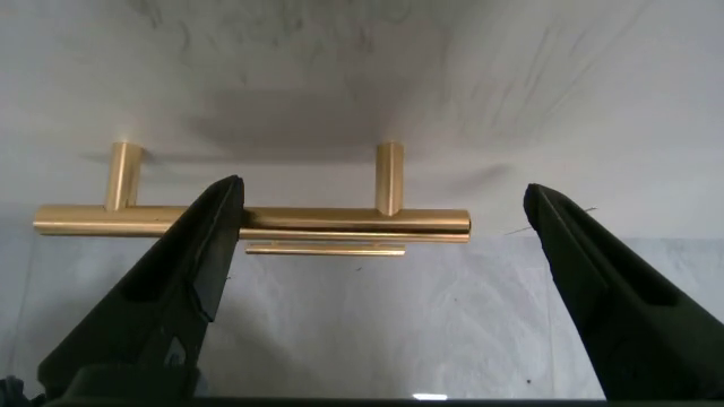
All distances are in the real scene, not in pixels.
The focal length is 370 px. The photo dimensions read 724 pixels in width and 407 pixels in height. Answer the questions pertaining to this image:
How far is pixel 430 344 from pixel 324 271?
0.175 m

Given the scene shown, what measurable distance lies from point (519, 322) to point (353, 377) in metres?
0.237

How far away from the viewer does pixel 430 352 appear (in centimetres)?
49.9

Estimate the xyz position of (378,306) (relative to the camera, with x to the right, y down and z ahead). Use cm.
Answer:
(2.5, 14.5, 51.2)

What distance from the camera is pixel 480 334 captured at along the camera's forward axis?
0.501 meters

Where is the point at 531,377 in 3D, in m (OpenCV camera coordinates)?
(0.226, 0.232, 0.488)

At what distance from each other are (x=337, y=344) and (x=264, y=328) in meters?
0.104

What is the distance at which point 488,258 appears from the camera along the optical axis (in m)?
0.518

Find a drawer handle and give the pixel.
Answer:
[318, 219]

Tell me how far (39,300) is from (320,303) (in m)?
0.406

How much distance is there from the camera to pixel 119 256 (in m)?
0.528

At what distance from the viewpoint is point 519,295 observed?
50.8 cm

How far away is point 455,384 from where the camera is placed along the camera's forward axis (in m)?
0.490

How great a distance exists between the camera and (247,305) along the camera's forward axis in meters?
0.516

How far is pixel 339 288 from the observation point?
517mm
